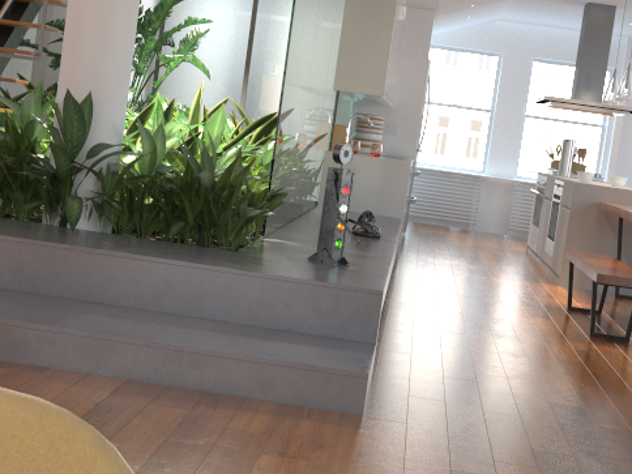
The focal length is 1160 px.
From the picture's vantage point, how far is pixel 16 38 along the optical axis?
22.7ft

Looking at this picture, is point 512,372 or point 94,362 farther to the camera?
point 512,372

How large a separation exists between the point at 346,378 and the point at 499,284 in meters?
4.78

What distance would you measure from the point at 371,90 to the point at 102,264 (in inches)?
178

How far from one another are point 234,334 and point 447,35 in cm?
994

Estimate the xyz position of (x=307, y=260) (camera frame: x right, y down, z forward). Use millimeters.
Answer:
(-38, 108, 5347)

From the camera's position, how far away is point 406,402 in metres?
4.39

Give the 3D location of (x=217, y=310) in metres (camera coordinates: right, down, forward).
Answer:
(-0.40, 0.30, 4.73)

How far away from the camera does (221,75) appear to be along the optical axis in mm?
9663

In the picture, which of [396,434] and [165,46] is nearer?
[396,434]

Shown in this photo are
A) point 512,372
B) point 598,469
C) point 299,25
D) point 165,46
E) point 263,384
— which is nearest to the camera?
point 598,469

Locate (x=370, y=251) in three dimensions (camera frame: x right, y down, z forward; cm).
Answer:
(29, 8, 614)

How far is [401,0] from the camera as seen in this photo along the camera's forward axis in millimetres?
9702

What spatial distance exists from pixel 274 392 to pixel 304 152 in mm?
3619

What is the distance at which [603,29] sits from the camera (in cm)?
1106

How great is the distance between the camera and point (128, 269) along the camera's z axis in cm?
475

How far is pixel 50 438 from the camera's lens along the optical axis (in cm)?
96

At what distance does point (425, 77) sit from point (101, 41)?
6.37m

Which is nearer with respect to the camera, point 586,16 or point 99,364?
point 99,364

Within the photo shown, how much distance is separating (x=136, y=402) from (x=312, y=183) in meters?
4.70

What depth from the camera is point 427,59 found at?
11298 millimetres

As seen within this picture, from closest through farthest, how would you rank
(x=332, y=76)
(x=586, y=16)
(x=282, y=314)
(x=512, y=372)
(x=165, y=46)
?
(x=282, y=314) < (x=512, y=372) < (x=332, y=76) < (x=165, y=46) < (x=586, y=16)

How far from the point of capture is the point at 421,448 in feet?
12.4
